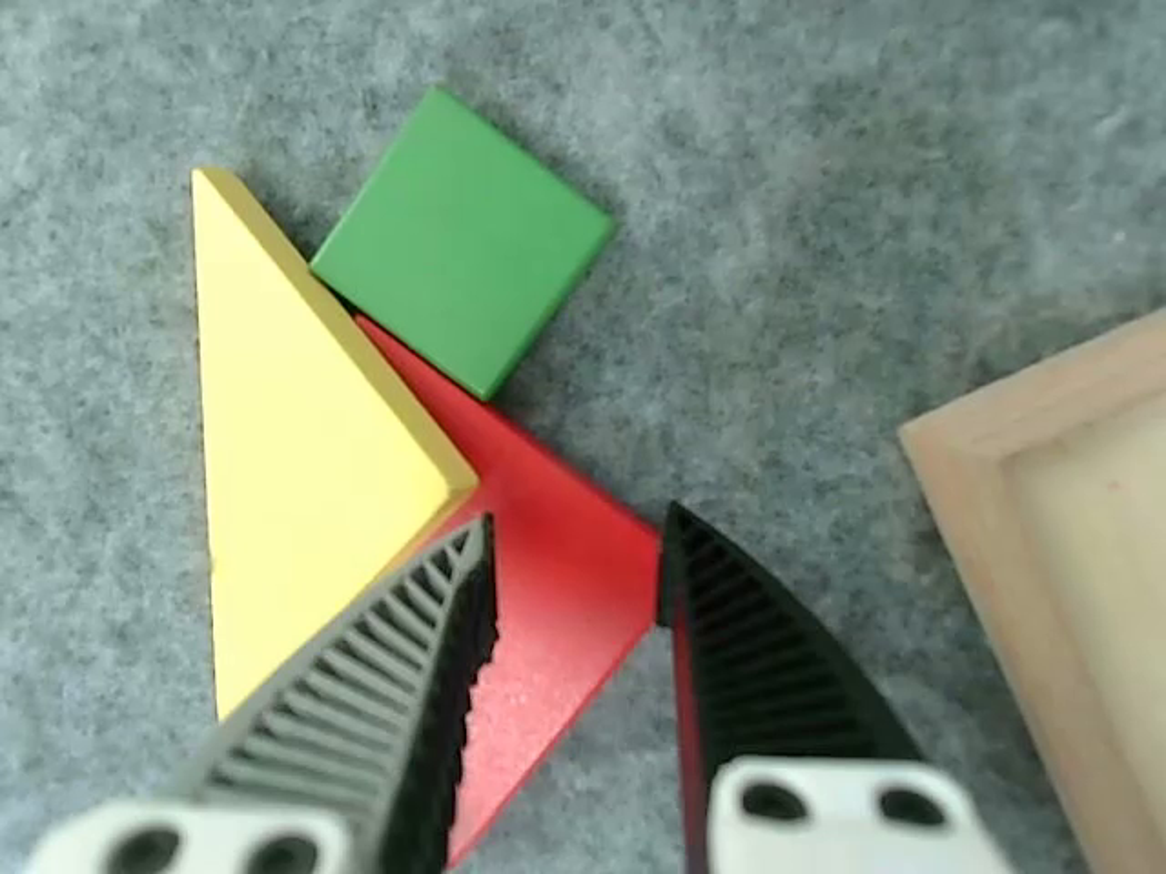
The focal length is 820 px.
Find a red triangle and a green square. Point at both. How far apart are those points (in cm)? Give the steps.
Red triangle: at (549, 638), depth ≈ 13.3 cm
Green square: at (465, 239), depth ≈ 12.8 cm
Difference in the image plane ≈ 6.5 cm
Depth difference = 13.3 - 12.8 = 0.5 cm
Total distance = √(difference in the image plane² + depth difference²) = √(6.5² + 0.5²) = 6.5 cm
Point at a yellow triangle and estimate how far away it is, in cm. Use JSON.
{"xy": [294, 457], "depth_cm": 12.9}
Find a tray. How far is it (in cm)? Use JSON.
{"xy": [1039, 528], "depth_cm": 13.1}
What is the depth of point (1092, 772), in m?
0.129
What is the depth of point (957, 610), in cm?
13.5
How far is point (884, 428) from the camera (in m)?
0.133
